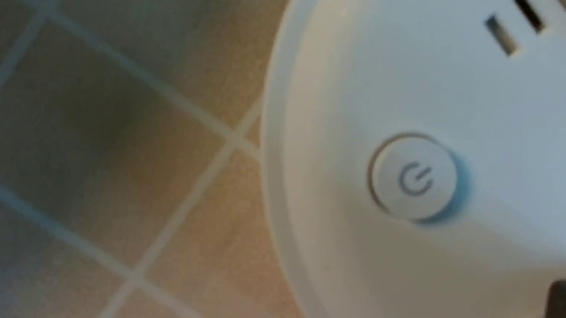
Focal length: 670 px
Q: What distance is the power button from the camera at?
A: 118 mm
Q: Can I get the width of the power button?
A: 16 mm
